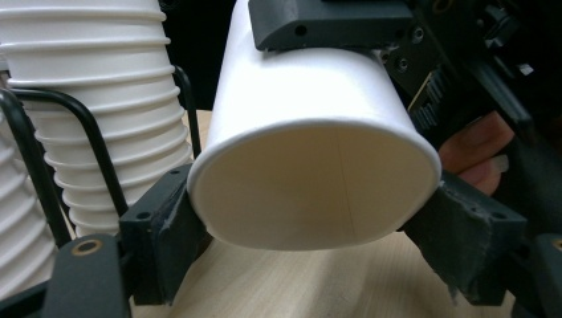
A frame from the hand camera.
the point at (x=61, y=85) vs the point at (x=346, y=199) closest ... point at (x=346, y=199)
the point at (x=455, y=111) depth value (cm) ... 11.7
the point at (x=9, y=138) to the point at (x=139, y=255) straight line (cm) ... 10.8
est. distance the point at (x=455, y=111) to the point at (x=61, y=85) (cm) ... 17.9
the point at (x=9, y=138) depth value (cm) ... 12.4
